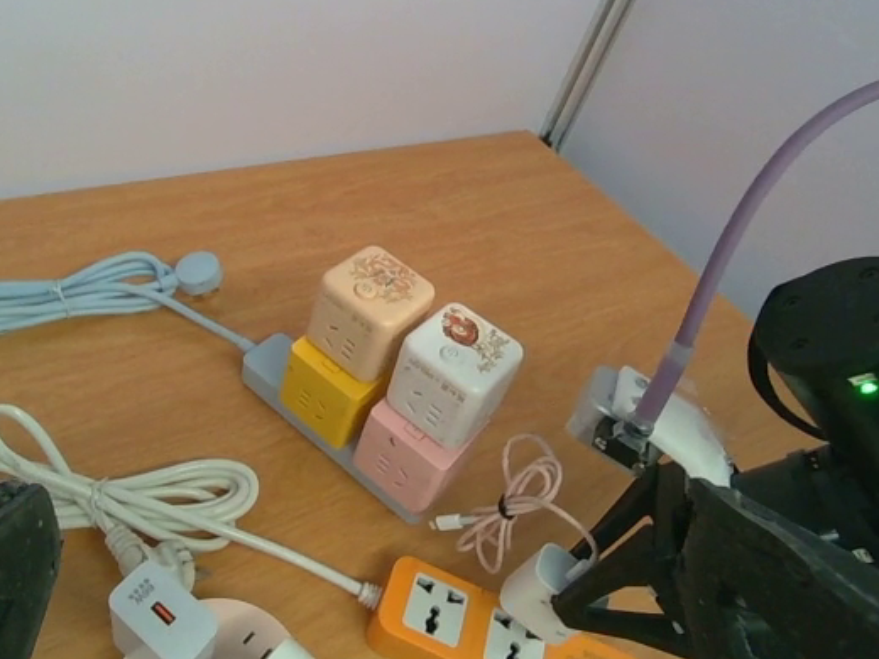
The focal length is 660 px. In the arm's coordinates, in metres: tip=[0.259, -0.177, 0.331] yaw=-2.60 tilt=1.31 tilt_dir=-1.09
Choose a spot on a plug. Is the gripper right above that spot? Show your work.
Plug: at (164, 629)
Where the gripper would land: below the image
Gap right in the image ≈ -0.037 m
Gap up in the image ≈ 0.072 m
Image right, in the arm's axes = (cos(yaw), sin(yaw)) = (cos(-2.60), sin(-2.60)) = (-0.857, -0.516)
Image up, in the arm's axes = (-sin(yaw), cos(yaw)) = (0.516, -0.857)
Move = gap right * image right + gap up * image up = -0.037 * (-0.857, -0.516) + 0.072 * (0.516, -0.857) = (0.069, -0.043) m
Goal = tip + move = (0.259, -0.177) + (0.069, -0.043) = (0.328, -0.220) m
Distance to move = sqrt(0.069^2 + (-0.043)^2) = 0.081 m
Lined up (within 0.02 m)? 0.081 >= 0.02, so no
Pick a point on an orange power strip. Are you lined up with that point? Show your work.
Orange power strip: at (445, 629)
Where the gripper would land: below the image
Gap right in the image ≈ 0.116 m
Gap up in the image ≈ 0.105 m
Image right, in the arm's axes = (cos(yaw), sin(yaw)) = (cos(-2.60), sin(-2.60)) = (-0.857, -0.516)
Image up, in the arm's axes = (-sin(yaw), cos(yaw)) = (0.516, -0.857)
Move = gap right * image right + gap up * image up = 0.116 * (-0.857, -0.516) + 0.105 * (0.516, -0.857) = (-0.045, -0.150) m
Goal = tip + move = (0.259, -0.177) + (-0.045, -0.150) = (0.214, -0.327) m
Distance to move = sqrt((-0.045)^2 + (-0.150)^2) = 0.157 m
Lined up (within 0.02 m)? 0.157 >= 0.02, so no
